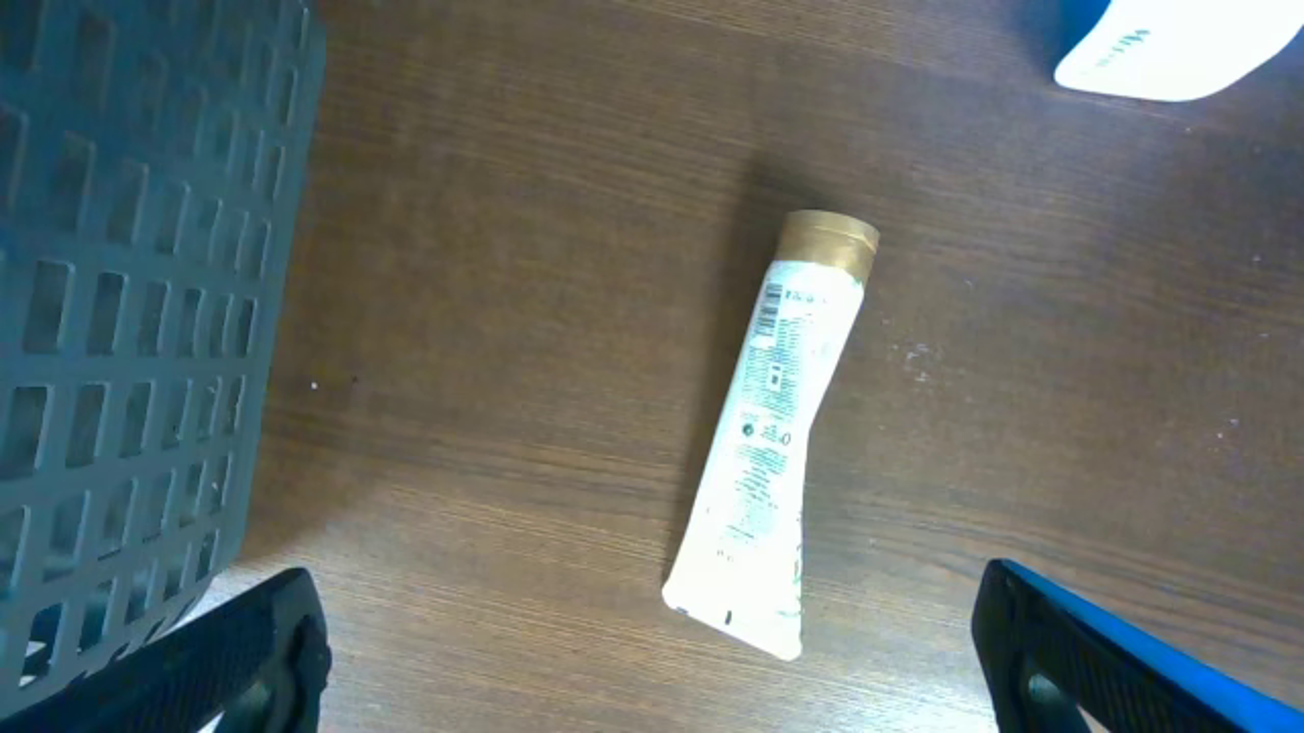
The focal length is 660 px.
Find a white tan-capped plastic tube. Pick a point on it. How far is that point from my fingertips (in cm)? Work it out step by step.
Where the fingertips would meet: pixel (647, 602), depth ≈ 9.5 cm
White tan-capped plastic tube: pixel (736, 573), depth ≈ 32.4 cm
Forward = object depth - fingertip depth = 32.4 - 9.5 = 22.9 cm
Right of the fingertips ≈ 4.1 cm
Down from the fingertips ≈ 6.7 cm
Distance = √(forward² + right² + down²) = √(22.9² + 4.1² + 6.7²) = 24.2 cm
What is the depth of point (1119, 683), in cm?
6.4
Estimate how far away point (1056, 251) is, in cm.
36.1
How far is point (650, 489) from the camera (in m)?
0.355
